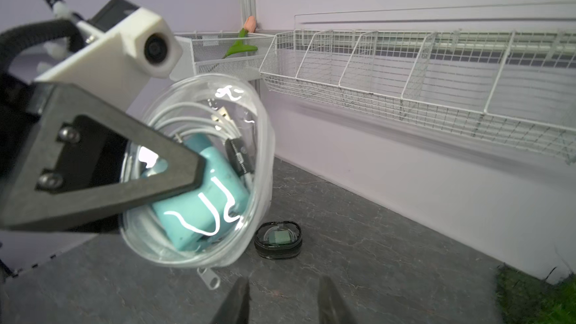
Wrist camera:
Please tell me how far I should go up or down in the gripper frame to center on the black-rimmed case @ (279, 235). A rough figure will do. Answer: 26 cm down
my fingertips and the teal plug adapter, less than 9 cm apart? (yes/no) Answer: yes
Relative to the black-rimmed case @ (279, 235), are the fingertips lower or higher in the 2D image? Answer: lower
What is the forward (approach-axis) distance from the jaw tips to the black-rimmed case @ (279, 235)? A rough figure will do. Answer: 31 cm
